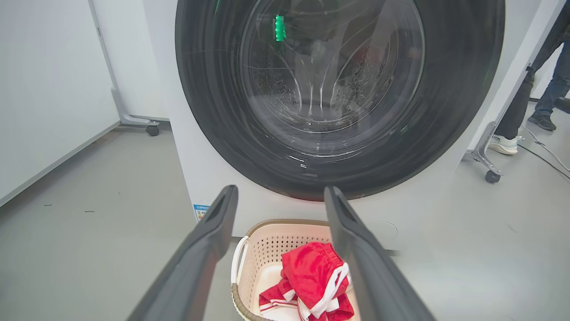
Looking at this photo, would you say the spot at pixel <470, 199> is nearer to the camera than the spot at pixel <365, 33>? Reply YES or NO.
NO
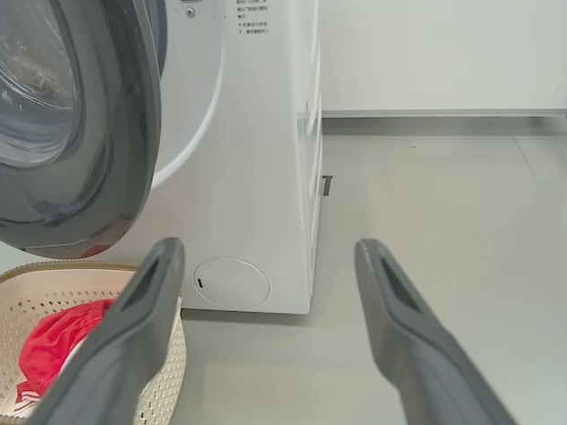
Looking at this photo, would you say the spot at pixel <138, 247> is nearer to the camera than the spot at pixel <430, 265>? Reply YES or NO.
YES
